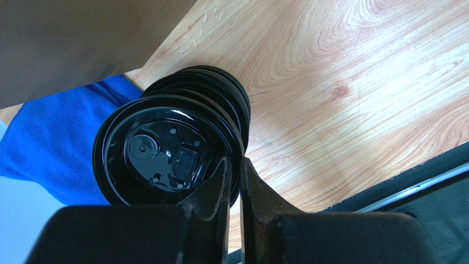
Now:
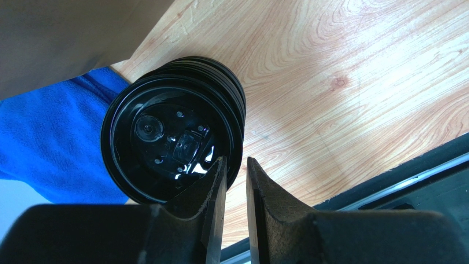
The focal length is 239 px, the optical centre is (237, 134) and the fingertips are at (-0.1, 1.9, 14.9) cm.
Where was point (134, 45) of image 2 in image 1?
[147, 55]
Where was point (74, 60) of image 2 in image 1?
[94, 67]
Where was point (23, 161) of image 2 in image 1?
[39, 163]
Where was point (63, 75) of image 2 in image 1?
[83, 80]
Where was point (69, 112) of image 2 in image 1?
[84, 116]
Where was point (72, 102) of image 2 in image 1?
[87, 107]
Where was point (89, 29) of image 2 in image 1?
[109, 40]
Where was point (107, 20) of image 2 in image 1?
[126, 32]
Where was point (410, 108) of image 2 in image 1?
[409, 117]
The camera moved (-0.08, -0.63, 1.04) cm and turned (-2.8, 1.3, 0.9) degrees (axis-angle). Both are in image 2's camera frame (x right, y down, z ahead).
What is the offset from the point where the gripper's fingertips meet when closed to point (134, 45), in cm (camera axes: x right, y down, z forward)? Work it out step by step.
Same point in image 1: (147, 55)
Lens distortion: small
Without the rotation = (147, 55) rotated by (2.8, -1.3, -0.9) degrees = (138, 43)
Disparity in x = 138 - 134 = 4 px, too small to triangulate
Estimated depth ≈ 21.3 cm
Right of the camera = (x - centre x) × depth / focal length = (134 - 237) × 21.3 / 239 = -9.2 cm
Down from the camera = (y - centre y) × depth / focal length = (45 - 134) × 21.3 / 239 = -7.9 cm
Offset = (right, down, depth) - fingertips = (-9.2, -7.9, 21.3) - (-0.1, 1.9, 14.9) = (-9.1, -9.8, 6.4) cm
Would the fingertips close on that exact spot? no
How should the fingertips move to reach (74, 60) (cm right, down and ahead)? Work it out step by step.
Same point in image 1: (94, 67)
Lens distortion: small
Without the rotation = (94, 67) rotated by (2.8, -1.3, -0.9) degrees = (83, 56)
Disparity in x = 83 - 74 = 9 px, too small to triangulate
Estimated depth ≈ 14.4 cm
Right of the camera ≈ -10.0 cm
Down from the camera ≈ -4.5 cm
Offset = (right, down, depth) - fingertips = (-10.0, -4.5, 14.4) - (-0.1, 1.9, 14.9) = (-9.9, -6.4, -0.5) cm
Would the fingertips close on that exact spot? no
